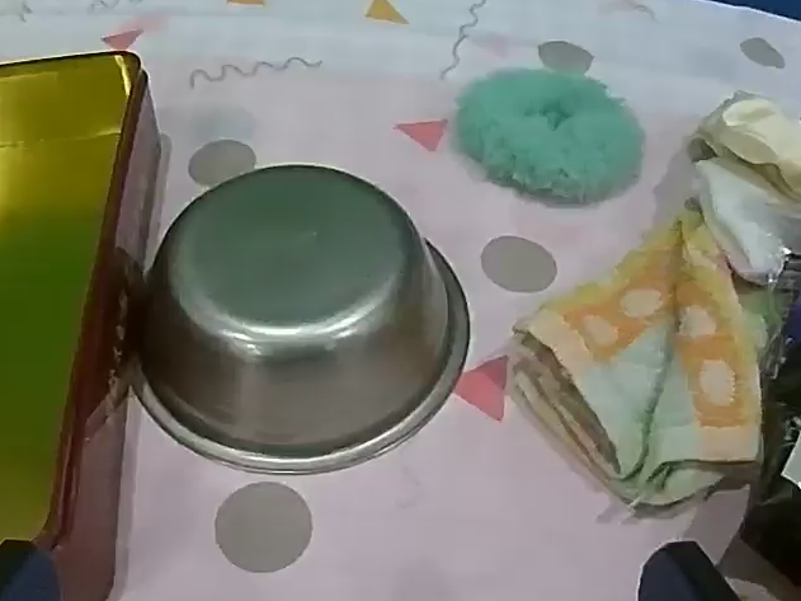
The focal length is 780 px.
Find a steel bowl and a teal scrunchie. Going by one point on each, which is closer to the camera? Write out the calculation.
Steel bowl: pixel (301, 322), depth ≈ 24.7 cm
Teal scrunchie: pixel (541, 132), depth ≈ 32.8 cm
Depths: 24.7 < 32.8
Closer: steel bowl
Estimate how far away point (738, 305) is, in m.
0.258
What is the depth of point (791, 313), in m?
0.258
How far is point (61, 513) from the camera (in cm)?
19.6
